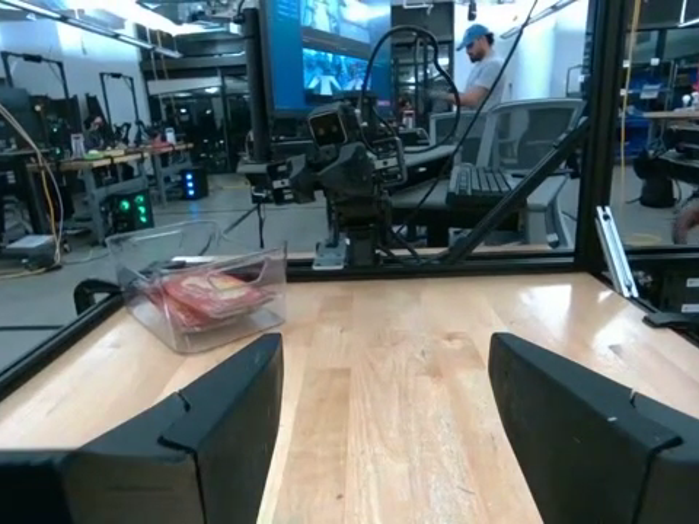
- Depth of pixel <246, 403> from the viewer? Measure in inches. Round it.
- About 3 inches
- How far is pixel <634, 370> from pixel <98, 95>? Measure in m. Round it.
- About 5.76 metres
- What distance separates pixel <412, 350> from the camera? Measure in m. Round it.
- About 0.53 metres
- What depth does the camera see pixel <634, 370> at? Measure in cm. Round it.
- About 47 centimetres
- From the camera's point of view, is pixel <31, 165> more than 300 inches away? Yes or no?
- No
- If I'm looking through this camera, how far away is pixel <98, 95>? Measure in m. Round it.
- About 5.01 metres
